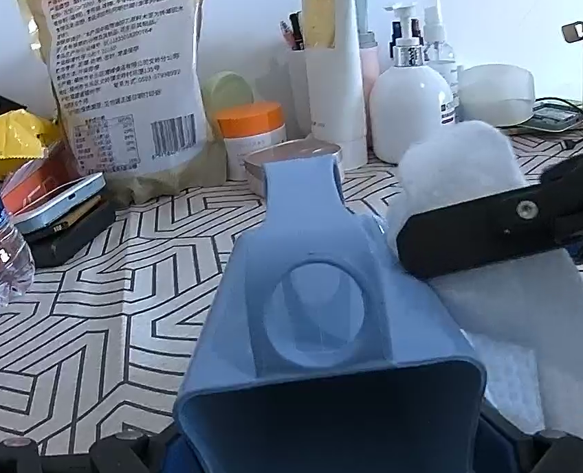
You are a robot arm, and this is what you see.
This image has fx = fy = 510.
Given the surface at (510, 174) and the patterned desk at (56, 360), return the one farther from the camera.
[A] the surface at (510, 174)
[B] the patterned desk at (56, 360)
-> B
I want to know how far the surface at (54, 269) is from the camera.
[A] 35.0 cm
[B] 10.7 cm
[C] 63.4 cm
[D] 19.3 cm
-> A
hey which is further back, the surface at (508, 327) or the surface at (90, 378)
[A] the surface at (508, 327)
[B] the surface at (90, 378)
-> B
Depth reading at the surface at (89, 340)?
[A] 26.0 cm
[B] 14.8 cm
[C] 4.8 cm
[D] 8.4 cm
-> A
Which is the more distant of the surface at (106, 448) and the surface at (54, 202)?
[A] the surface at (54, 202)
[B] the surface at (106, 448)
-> A
